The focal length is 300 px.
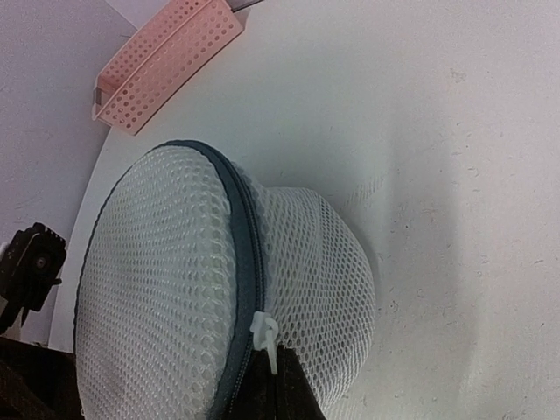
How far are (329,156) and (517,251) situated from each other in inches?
7.04

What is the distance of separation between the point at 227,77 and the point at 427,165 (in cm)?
30.7

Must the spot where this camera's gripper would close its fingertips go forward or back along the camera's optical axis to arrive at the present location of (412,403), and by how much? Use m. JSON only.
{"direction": "forward", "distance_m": 0.068}

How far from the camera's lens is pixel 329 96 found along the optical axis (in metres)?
0.294

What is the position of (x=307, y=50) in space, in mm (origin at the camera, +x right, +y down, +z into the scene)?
(42, -202, 340)

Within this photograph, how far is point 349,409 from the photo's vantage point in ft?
0.595

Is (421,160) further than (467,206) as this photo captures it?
Yes

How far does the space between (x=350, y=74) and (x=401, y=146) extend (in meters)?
0.109

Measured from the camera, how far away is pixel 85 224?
0.476m

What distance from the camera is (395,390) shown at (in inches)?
6.77

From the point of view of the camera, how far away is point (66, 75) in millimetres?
484

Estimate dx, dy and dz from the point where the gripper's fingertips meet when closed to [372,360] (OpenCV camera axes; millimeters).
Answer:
(69, 56, 94)

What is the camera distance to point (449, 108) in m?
0.223

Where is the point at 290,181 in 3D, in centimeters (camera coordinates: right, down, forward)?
(1.5, -2.7, 27.9)

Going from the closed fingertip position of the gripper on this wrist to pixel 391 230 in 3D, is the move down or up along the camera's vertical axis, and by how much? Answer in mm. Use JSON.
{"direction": "up", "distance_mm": 36}

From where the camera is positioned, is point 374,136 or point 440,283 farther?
point 374,136

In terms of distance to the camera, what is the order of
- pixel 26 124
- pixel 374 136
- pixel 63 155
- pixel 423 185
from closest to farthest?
pixel 423 185, pixel 374 136, pixel 26 124, pixel 63 155

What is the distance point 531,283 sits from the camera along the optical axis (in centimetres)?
14.9

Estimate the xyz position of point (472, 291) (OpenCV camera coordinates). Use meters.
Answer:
(0.135, 0.055, 0.171)

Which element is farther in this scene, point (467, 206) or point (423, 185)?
point (423, 185)

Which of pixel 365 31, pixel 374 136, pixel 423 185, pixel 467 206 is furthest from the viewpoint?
pixel 365 31

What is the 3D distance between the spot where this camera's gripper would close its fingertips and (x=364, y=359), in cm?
12.7

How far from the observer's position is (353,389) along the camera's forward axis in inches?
7.31

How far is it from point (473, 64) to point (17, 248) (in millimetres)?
396

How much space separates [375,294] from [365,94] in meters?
0.188

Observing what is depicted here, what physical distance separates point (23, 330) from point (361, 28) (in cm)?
74.2

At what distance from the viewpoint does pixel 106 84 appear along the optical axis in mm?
535
